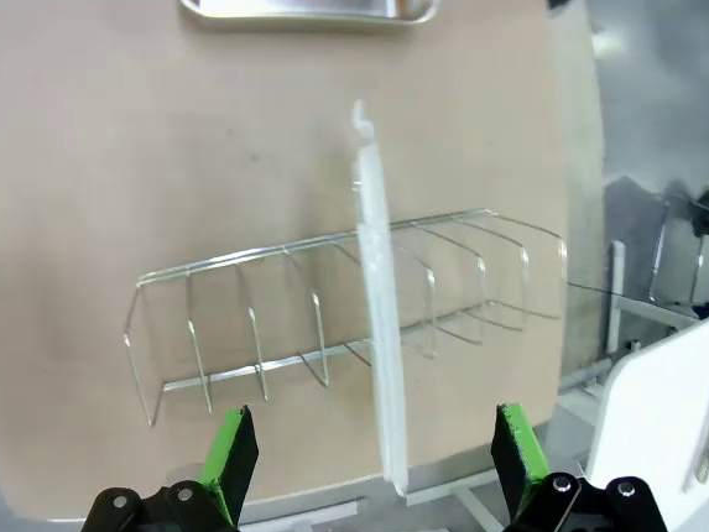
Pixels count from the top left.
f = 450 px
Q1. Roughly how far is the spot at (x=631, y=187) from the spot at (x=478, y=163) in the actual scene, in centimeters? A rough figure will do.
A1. Roughly 169 centimetres in a straight line.

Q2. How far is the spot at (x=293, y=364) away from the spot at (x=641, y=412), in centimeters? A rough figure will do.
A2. About 52 centimetres.

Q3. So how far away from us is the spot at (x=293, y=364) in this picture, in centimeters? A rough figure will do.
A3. 36 centimetres.

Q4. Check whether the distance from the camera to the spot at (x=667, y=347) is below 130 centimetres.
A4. Yes

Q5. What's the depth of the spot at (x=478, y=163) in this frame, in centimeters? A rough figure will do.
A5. It's 38 centimetres away.

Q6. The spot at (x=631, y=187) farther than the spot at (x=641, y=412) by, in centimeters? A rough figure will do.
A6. About 111 centimetres further away.

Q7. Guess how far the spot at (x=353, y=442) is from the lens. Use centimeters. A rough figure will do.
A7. It's roughly 39 centimetres from the lens.

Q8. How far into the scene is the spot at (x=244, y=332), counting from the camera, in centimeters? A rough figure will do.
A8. Depth: 34 centimetres.

